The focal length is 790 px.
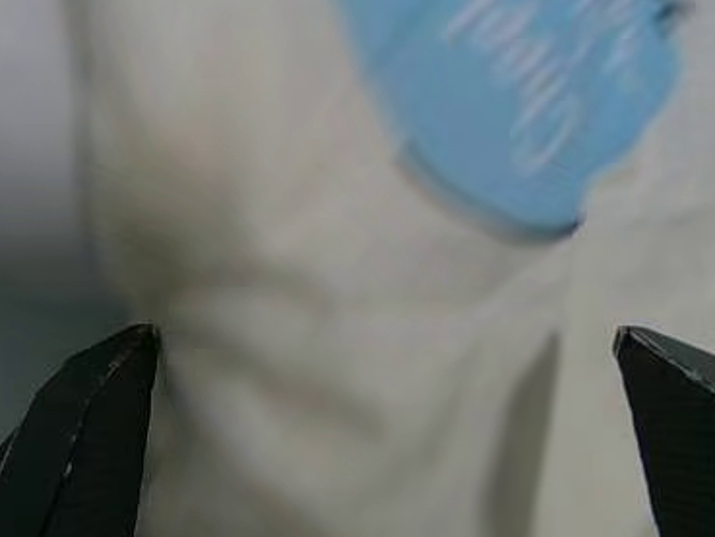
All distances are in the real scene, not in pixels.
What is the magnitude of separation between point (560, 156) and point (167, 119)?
0.238 feet

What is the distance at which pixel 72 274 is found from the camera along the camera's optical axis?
97mm

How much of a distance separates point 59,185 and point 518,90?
74mm

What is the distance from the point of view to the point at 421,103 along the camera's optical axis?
4.57 inches

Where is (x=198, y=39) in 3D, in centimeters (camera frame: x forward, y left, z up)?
(9.3, 1.9, 2.8)

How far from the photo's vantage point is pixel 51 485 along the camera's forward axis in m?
0.07

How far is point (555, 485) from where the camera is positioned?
0.446ft

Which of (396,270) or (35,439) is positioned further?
(396,270)

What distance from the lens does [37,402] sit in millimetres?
83

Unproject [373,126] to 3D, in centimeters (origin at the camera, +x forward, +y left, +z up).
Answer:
(11.1, -0.2, 2.0)

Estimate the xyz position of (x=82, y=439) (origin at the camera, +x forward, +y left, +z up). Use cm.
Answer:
(7.9, 2.8, -1.7)

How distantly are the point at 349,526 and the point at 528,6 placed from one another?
8.6 cm

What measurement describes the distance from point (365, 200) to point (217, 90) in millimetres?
27

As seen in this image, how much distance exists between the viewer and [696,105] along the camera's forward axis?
0.533ft

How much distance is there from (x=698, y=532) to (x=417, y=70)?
0.234 feet

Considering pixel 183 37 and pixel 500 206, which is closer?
pixel 183 37

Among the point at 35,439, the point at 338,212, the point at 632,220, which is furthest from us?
the point at 632,220

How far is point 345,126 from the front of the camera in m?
0.11

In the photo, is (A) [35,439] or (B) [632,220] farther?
(B) [632,220]

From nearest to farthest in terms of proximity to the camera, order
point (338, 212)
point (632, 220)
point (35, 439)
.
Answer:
point (35, 439), point (338, 212), point (632, 220)

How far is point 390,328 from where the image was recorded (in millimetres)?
111

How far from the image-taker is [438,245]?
11.9 cm

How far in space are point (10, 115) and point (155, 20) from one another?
2.0 centimetres
